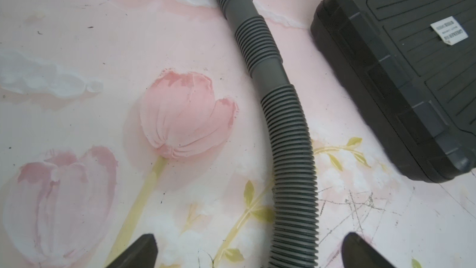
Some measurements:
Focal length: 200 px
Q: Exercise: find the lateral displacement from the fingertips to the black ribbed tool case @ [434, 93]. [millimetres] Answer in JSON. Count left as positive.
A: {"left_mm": -227}
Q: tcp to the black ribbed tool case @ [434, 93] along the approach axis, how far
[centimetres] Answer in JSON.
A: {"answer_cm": 17.7}
